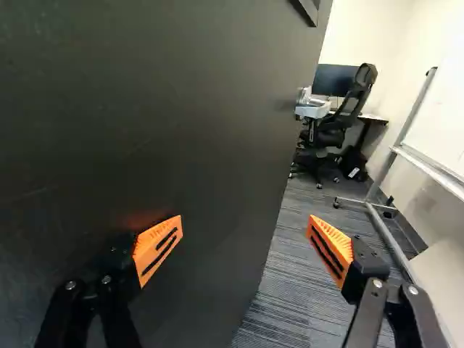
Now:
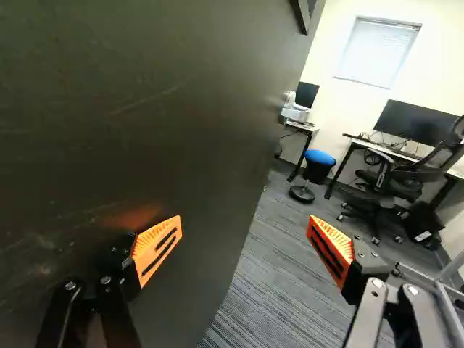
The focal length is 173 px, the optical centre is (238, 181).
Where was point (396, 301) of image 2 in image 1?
on the gripper
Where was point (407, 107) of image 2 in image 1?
[322, 67]
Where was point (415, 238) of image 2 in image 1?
[349, 175]
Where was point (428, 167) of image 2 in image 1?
[343, 115]
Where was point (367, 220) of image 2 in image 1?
[311, 172]
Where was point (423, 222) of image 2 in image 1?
[352, 162]
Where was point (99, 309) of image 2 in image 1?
on the gripper
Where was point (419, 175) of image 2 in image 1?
[338, 123]
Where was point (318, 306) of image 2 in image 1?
[280, 246]
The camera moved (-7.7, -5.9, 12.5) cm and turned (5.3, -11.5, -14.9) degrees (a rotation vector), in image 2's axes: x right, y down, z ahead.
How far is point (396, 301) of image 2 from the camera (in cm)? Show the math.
In image 1: it moves with the camera, so can't triangulate
Depth ≈ 9.8 cm
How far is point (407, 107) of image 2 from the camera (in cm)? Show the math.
In image 1: (322, 67)
Lens distortion: too large to triangulate
Depth ≈ 184.0 cm
